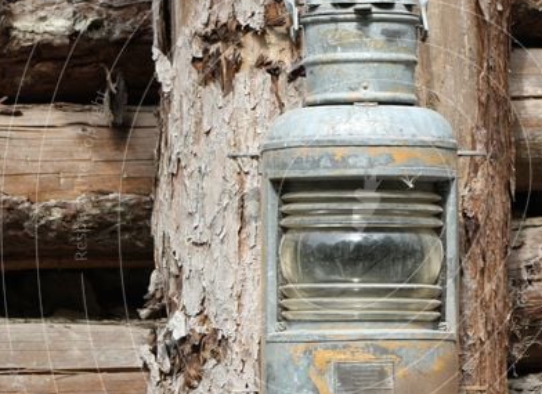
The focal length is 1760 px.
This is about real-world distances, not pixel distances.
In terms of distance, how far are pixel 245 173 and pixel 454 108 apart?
45cm

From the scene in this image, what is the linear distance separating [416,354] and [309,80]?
561 mm

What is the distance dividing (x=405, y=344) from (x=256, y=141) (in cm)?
59

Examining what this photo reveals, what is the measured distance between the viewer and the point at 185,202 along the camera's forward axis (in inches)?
144

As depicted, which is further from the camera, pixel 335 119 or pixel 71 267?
pixel 71 267

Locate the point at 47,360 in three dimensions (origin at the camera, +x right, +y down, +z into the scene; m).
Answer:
(-0.53, 0.39, 4.22)

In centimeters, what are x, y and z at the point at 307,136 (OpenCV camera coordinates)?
(7, -11, 321)

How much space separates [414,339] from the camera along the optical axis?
3.19m

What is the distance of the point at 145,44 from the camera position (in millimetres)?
4198

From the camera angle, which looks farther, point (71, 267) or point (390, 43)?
point (71, 267)

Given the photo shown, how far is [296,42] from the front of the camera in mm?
3519

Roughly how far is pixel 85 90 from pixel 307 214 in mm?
1185

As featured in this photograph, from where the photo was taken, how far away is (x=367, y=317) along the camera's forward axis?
3.24m

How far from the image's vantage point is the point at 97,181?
4.25m

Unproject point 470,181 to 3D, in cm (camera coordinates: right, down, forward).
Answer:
(41, -3, 362)

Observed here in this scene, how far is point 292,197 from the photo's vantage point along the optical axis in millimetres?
3301

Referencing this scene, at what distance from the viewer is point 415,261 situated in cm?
329

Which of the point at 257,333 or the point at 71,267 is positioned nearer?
the point at 257,333

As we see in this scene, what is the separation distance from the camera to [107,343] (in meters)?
4.23

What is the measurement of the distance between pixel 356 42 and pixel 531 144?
100 cm

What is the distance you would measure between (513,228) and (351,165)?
104 cm
